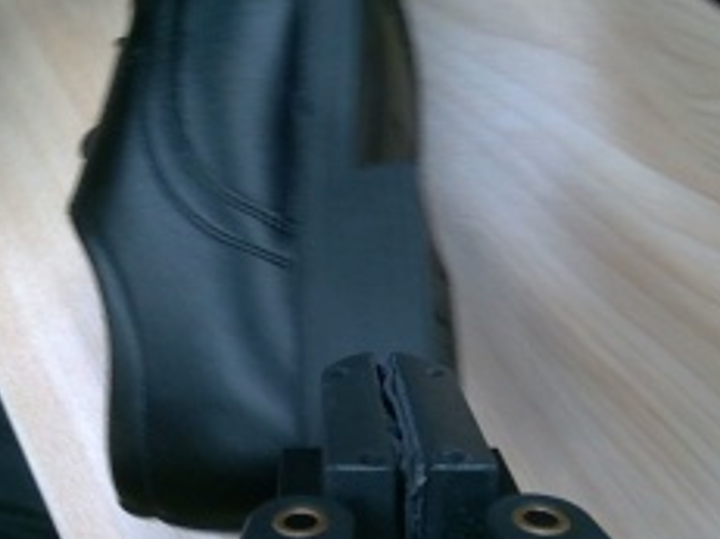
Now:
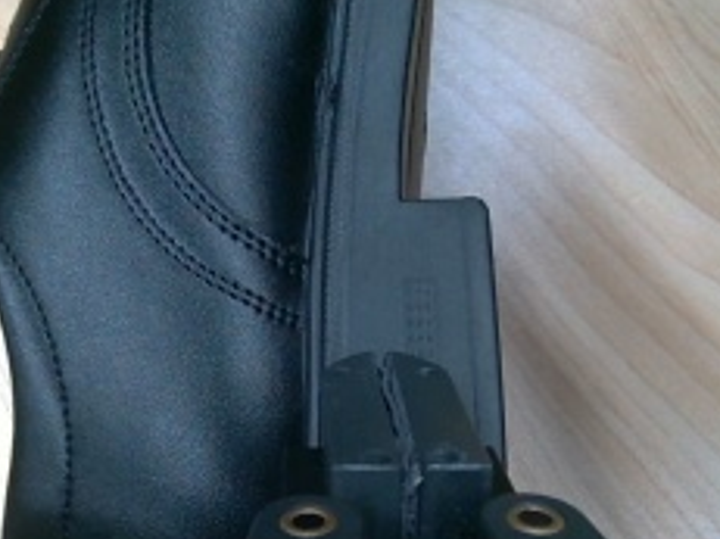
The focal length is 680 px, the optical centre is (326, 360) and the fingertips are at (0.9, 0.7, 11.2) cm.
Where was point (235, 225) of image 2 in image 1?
[252, 208]
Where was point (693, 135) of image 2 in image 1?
[658, 119]
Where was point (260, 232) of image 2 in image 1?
[267, 208]
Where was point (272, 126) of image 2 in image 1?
[274, 133]
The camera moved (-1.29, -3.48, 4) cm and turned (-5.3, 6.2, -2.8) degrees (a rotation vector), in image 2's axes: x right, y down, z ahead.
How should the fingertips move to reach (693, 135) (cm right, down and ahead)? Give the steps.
Same point in image 1: (658, 119)
Lens distortion: small
Without the rotation = (658, 119) rotated by (5.3, -6.2, 2.8) degrees = (594, 74)
Disparity in x = 594 − 693 = -99 px
Pixels from centre = 594 − 326 = 268 px
Depth = (focal length × move right − pixels from centre × move ahead) / disparity = (680 × (-1.29) − 268 × 4) / (-99) = (-877.2 − 1072) / (-99) = -1949.2 / (-99) = 19.7 cm
Right of the camera = (x − centre x) × depth / focal length = (693 − 326) × 19.7 / 680 = 10.6 cm
Down from the camera = (y − centre y) × depth / focal length = (135 − 360) × 19.7 / 680 = -6.5 cm
Offset = (right, down, depth) − fingertips = (10.6, -6.5, 19.7) − (0.9, 0.7, 11.2) = (9.7, -7.2, 8.5) cm
Between the fingers? no
